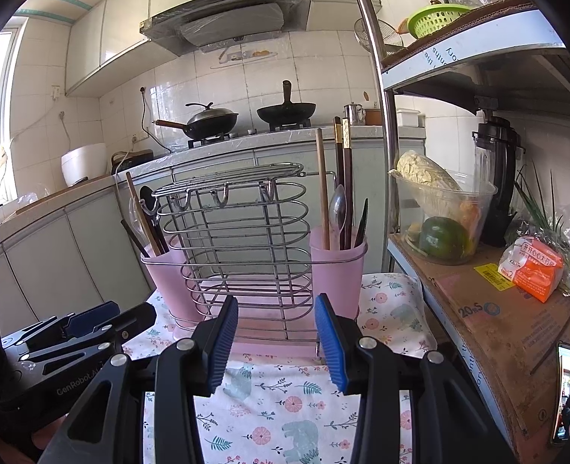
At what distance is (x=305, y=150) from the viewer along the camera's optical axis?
916 mm

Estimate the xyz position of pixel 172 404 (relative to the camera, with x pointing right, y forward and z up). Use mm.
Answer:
(-32, 46, -48)

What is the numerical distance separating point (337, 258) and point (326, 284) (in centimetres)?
3.4

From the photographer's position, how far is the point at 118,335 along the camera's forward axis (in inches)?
4.19

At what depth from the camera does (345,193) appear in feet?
0.77

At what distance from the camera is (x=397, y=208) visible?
0.51m

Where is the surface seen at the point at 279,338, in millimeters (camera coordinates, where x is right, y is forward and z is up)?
(-6, 275, -136)

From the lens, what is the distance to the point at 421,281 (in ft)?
1.19

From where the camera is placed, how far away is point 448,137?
26.85 inches

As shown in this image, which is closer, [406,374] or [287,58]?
[406,374]

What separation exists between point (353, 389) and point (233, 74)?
1650 millimetres

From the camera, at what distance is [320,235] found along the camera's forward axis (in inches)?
9.27

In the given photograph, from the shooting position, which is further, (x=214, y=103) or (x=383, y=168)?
(x=214, y=103)

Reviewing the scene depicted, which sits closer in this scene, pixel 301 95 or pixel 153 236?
pixel 153 236

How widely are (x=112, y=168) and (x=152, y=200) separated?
1.24 meters

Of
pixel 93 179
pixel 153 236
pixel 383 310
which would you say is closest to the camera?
pixel 153 236

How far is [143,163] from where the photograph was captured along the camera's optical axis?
3.888ft

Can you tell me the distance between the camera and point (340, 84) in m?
1.26

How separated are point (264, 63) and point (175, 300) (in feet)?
4.98

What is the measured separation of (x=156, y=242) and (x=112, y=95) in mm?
1881

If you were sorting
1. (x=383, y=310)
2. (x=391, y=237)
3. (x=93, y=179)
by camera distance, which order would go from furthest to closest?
1. (x=93, y=179)
2. (x=391, y=237)
3. (x=383, y=310)

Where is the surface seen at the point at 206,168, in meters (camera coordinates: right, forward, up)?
(-0.340, 0.945, 0.280)

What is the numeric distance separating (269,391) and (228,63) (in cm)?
167.9
